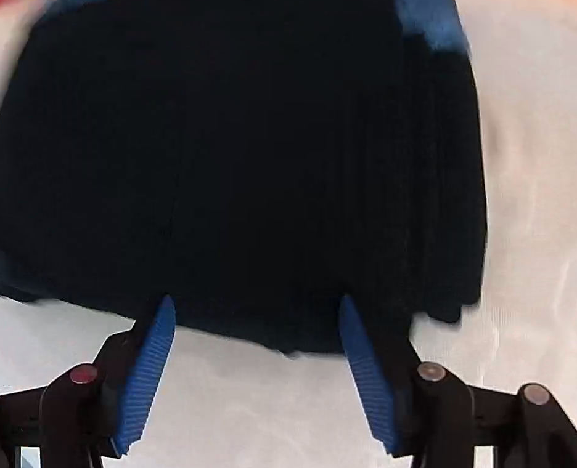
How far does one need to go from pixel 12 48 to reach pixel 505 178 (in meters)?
0.444

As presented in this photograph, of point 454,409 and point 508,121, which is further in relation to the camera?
point 508,121

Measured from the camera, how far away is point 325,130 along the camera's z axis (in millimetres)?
147

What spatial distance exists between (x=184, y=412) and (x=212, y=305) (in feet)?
0.316

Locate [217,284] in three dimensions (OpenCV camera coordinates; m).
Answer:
(-0.029, 0.021, 0.151)

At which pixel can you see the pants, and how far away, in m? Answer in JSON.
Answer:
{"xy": [234, 153], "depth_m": 0.154}

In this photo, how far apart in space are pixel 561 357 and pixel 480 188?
4.04 inches

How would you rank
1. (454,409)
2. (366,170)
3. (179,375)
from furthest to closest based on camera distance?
(179,375), (366,170), (454,409)

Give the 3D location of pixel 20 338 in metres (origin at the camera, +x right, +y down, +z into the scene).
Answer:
(-0.217, 0.091, 0.247)

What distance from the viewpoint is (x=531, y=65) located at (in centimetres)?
16.7

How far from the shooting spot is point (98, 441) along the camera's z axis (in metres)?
0.061

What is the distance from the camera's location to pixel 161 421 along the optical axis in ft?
0.673

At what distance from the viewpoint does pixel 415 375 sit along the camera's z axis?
0.260 ft

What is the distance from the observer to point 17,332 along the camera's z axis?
249 millimetres

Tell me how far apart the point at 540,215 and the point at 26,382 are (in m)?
0.379

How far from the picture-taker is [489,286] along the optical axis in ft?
0.540

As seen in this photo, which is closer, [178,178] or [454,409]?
[454,409]

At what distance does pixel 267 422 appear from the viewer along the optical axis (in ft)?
0.616
